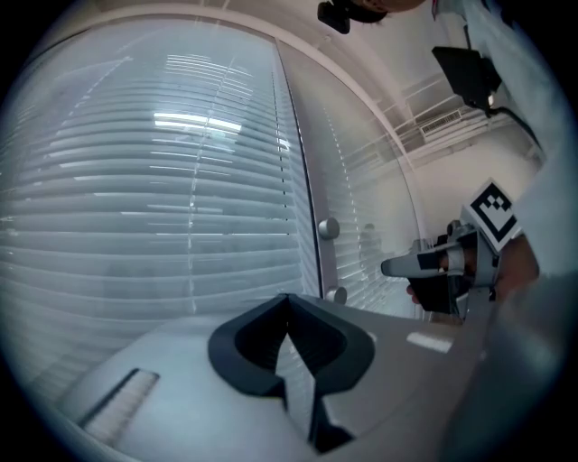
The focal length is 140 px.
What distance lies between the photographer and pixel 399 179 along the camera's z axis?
63.6cm

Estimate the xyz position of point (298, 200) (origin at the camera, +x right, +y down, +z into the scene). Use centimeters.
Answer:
(1.6, -4.1, 17.8)

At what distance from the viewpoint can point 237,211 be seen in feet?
0.438

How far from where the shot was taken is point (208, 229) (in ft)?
0.393

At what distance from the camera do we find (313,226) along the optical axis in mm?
176

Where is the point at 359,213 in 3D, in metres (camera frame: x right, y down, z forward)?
(0.160, -0.039, 0.272)

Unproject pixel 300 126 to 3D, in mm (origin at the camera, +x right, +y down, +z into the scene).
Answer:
(26, -188, 209)

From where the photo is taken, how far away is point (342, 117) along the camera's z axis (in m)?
0.367

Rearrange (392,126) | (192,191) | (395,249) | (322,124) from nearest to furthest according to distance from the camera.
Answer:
(192,191) → (322,124) → (395,249) → (392,126)

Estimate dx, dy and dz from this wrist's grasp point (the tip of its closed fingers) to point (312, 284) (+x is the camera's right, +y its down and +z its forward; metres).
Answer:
(0.026, 0.015, 0.054)

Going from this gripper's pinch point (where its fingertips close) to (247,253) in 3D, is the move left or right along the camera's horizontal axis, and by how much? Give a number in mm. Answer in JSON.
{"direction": "left", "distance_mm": 46}

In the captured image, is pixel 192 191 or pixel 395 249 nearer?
pixel 192 191

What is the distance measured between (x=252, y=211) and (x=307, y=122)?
0.228 metres

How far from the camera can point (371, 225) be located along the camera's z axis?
0.968 feet

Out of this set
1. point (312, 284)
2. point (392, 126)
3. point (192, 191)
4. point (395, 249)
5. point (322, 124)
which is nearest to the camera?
point (192, 191)

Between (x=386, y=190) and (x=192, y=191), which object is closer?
(x=192, y=191)

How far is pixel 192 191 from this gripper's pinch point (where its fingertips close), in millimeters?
139

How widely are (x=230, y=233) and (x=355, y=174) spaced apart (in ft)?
1.043

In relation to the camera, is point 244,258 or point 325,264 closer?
point 244,258

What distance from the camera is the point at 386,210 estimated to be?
374mm

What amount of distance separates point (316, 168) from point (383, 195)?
0.333m

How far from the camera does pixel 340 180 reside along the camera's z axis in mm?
256

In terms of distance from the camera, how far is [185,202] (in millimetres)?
114

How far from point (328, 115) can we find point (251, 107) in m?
0.269

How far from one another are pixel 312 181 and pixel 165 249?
0.197 meters

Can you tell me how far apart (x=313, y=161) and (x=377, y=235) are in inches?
9.74
